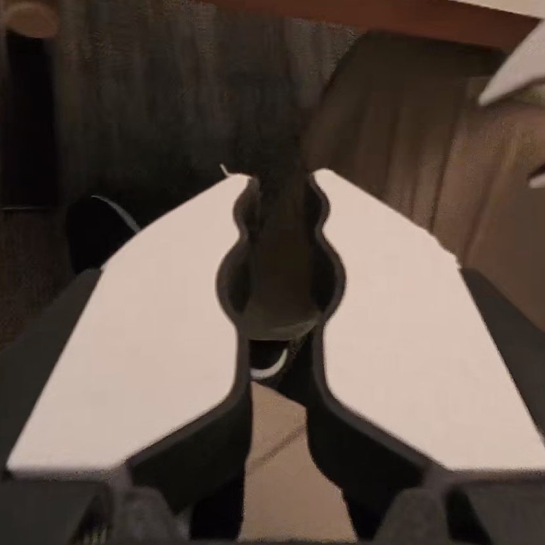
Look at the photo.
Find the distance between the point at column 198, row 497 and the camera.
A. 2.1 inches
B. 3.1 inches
B. 3.1 inches
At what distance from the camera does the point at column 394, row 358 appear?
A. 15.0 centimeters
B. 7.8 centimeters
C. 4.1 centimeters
B. 7.8 centimeters
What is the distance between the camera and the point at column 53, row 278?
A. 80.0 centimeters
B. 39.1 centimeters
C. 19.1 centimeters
A. 80.0 centimeters
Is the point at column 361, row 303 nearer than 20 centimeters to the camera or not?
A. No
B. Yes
B. Yes
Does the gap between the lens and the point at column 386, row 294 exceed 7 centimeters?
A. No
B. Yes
B. Yes
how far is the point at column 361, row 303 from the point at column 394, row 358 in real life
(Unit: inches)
0.5 inches
